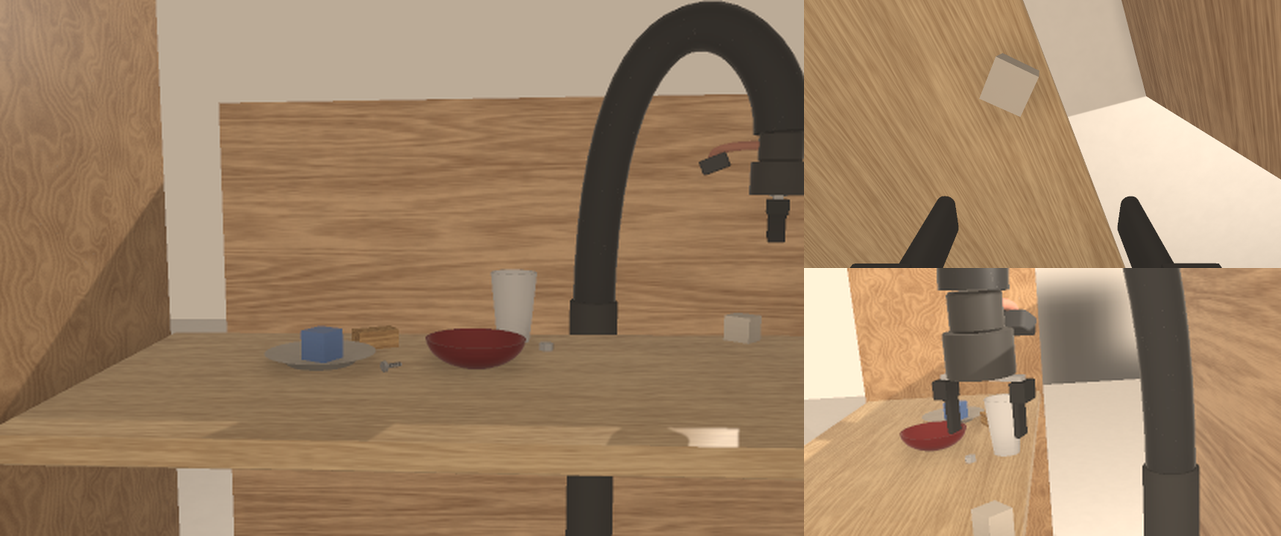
(1) Less than 20 centimeters between the lens and point (930,46)? Answer in JSON.
Solution: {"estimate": false}
(2) What's the distance from my viewpoint to the block @ (1010,84)? Answer in centimeters. Answer in JSON.
Solution: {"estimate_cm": 22.0}
(3) Camera distance of point (836,256)? Answer in centimeters. Answer in JSON.
Solution: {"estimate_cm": 34.1}
(4) I need the actual distance from the block @ (1010,84) to point (836,245), not the on-screen one. Answer in centimeters. Answer in JSON.
Solution: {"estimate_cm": 32.2}
(5) In this picture, how far from the camera is point (1143,68)? Answer in centimeters. Answer in JSON.
Solution: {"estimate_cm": 96.8}
(6) Is point (1262,199) set back farther from the camera than point (1073,104)? Answer in JSON.
Solution: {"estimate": true}
(7) From this vantage point, how far off is point (1147,68)? Answer in centimeters. Answer in JSON.
Solution: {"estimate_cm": 91.3}
(8) Is point (836,245) out past 56 centimeters from the camera? Answer in JSON.
Solution: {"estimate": false}
